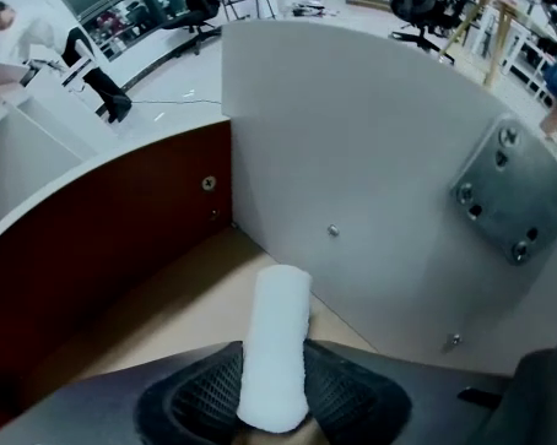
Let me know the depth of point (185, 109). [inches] It's about 44.3 inches away.
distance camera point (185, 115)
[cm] 109.0 centimeters.
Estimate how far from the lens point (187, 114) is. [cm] The depth is 109.3 centimeters.
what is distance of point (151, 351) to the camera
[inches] Roughly 4.0 inches from the viewpoint.
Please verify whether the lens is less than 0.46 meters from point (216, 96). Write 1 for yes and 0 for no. 0
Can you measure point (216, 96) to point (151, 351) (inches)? Around 56.6 inches.
